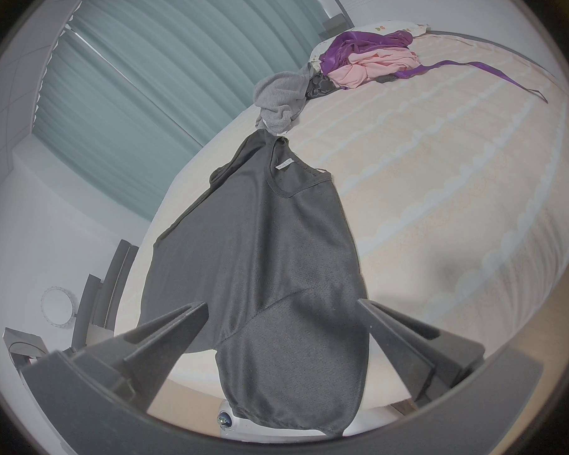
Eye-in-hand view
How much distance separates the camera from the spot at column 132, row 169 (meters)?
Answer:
1.428 m
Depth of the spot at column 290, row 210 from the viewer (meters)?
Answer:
0.217 m
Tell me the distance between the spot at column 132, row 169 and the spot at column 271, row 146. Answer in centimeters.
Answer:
219.9 cm
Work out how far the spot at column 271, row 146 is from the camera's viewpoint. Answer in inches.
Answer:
12.4 in
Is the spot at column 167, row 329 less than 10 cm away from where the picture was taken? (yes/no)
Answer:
Yes
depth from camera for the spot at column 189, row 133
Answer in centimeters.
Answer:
132.6 cm
